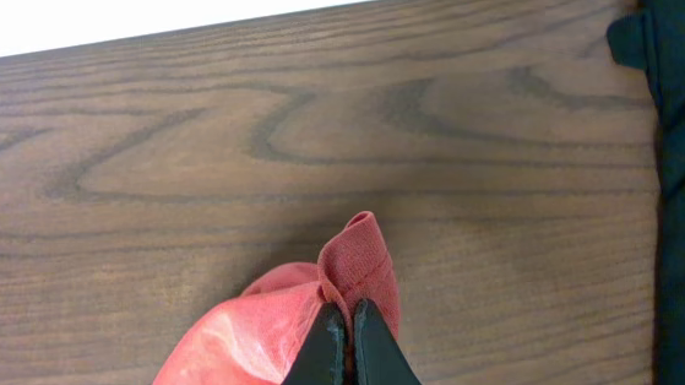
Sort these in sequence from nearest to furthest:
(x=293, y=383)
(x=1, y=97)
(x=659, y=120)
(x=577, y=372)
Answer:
(x=293, y=383) < (x=577, y=372) < (x=659, y=120) < (x=1, y=97)

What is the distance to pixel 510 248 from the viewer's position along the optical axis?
22.1 cm

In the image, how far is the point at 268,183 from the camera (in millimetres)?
247

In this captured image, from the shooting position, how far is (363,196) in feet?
0.78

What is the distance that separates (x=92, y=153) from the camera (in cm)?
26.6

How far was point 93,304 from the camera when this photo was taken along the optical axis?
0.799 ft

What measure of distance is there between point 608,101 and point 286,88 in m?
0.20

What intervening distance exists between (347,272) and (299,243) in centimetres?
14.0

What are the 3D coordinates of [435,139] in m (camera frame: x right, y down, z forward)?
(0.056, -0.032, 0.240)

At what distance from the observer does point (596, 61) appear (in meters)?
0.24

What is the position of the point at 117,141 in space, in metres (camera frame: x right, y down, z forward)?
(-0.151, -0.034, 0.266)

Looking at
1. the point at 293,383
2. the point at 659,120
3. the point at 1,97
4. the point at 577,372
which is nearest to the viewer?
the point at 293,383

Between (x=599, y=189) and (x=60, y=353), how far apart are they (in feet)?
1.08

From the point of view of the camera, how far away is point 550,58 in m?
0.24

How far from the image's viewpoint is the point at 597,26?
0.24 meters

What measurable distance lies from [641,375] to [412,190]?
0.15m

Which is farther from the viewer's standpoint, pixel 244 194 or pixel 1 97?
pixel 1 97

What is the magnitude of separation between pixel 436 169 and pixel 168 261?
17.2 centimetres

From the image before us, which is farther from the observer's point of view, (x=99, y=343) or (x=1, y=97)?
(x=1, y=97)

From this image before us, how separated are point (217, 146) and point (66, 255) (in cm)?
11.8

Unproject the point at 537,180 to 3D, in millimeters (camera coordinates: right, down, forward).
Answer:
(112, -7, 228)

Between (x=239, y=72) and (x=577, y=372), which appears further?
(x=239, y=72)

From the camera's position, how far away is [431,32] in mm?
256
